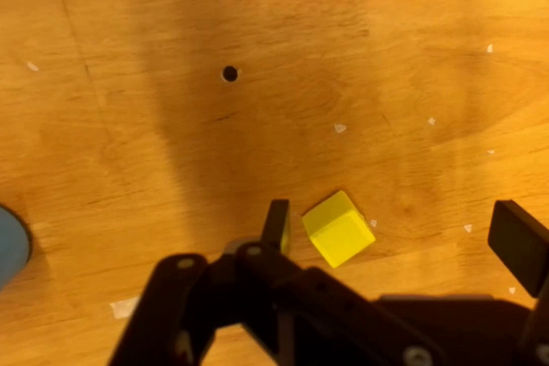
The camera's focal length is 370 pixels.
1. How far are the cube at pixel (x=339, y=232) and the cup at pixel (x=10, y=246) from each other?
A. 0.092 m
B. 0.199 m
B.
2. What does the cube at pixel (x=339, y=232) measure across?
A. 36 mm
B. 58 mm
A.
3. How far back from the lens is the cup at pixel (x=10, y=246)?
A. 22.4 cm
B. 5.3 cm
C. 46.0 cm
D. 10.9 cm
A.
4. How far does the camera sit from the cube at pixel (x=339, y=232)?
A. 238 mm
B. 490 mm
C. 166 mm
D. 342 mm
A.
